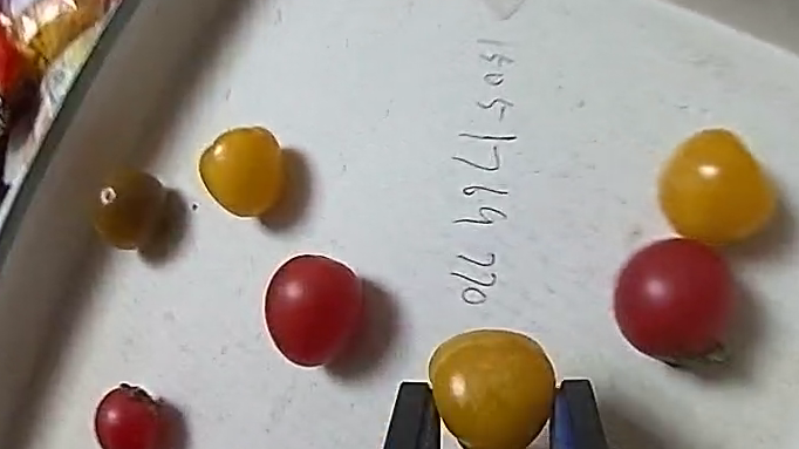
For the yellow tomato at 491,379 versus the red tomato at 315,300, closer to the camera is the yellow tomato.
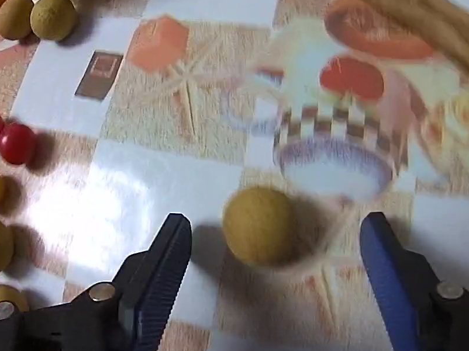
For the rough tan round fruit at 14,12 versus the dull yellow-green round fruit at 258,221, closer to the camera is the dull yellow-green round fruit.
